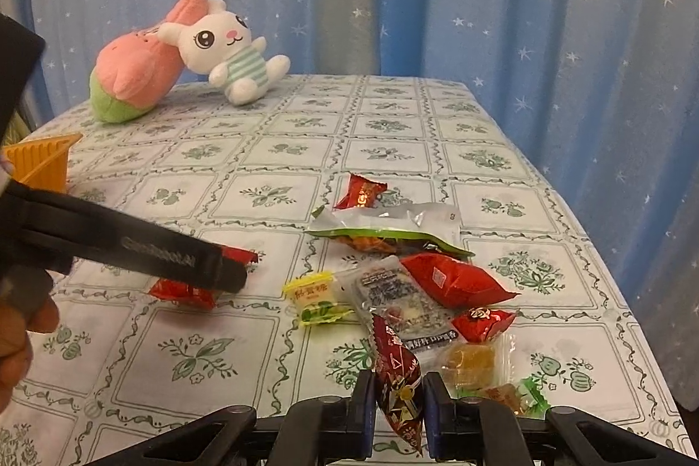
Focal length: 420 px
Prompt: To separate the white bunny plush at (218, 48) from the dark red candy wrapper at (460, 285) by inserting the gripper between them, on which side of the white bunny plush at (218, 48) does it enter in the image, right or left?
Response: Right.

Prompt: If the arm drove the camera straight at either of the white bunny plush at (218, 48) or the dark red patterned snack packet at (398, 373) at the same speed, which would leave less time to stop before impact?
Response: The dark red patterned snack packet.

Prompt: After rotating the photo 90 degrees clockwise, is the white bunny plush at (218, 48) higher or lower than the dark red candy wrapper?
Response: Higher.

Prompt: Dragging both straight at the camera, does the dark red patterned snack packet at (398, 373) reach it before the pink-and-green plush at (137, 68)?
Response: Yes.

Prompt: Which is safer from a crop that removes the top part of the photo, the dark red candy wrapper or the pink-and-green plush at (137, 68)?
Response: The dark red candy wrapper.

Prompt: To widen the gap between the dark red patterned snack packet at (398, 373) and the pink-and-green plush at (137, 68) by moving only the pink-and-green plush at (137, 68), should it be shoved left or right in the image?
Response: Left.

